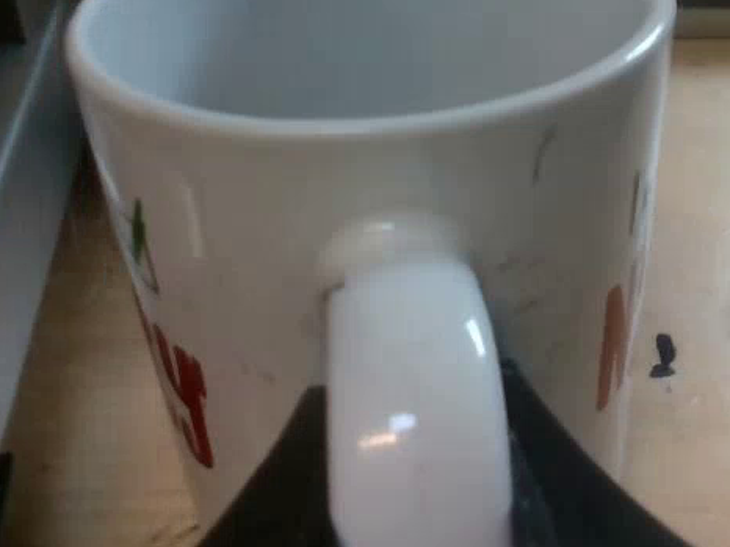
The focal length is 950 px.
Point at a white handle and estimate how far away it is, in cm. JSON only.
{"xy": [415, 417], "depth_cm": 8.6}
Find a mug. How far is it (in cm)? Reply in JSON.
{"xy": [310, 104], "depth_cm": 17.4}
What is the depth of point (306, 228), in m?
0.107
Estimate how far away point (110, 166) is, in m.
0.125
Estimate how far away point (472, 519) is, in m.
0.082
